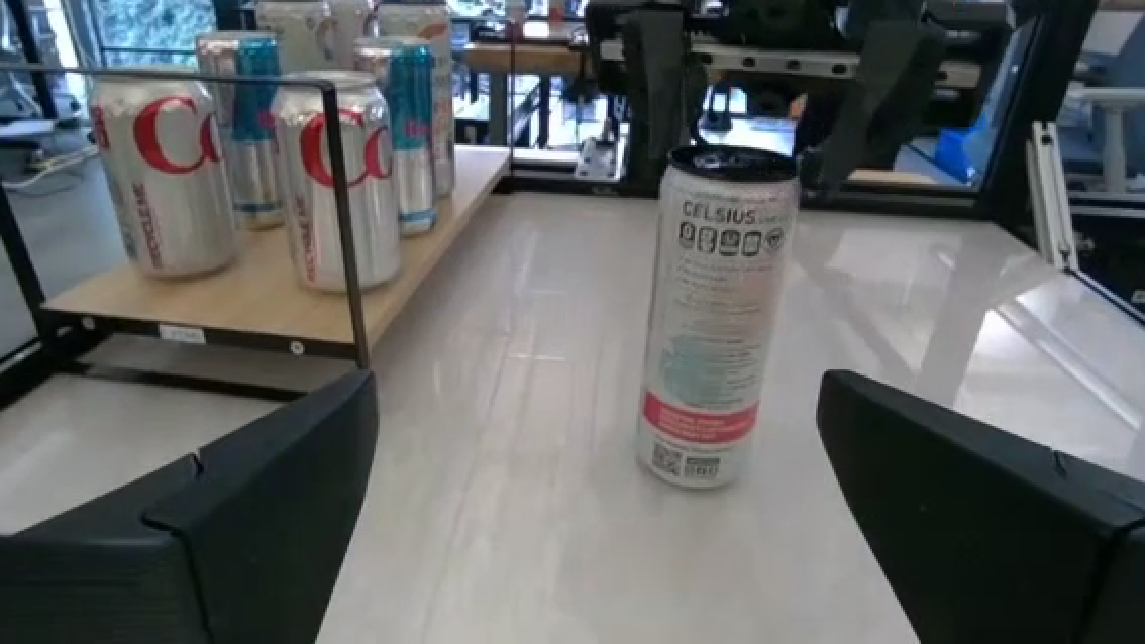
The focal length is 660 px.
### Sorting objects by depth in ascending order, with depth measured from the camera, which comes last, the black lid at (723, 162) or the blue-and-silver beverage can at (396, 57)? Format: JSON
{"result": "the blue-and-silver beverage can"}

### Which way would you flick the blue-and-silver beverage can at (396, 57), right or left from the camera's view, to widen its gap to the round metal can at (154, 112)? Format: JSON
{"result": "right"}

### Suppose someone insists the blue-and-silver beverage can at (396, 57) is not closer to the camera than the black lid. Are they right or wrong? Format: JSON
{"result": "right"}

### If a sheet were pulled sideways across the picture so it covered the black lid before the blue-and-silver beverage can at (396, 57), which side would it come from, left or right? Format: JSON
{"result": "right"}

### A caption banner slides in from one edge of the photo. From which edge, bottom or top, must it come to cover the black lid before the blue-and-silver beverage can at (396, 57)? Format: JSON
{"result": "bottom"}

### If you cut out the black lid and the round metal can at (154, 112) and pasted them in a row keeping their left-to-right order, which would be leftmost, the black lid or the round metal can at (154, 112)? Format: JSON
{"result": "the round metal can"}

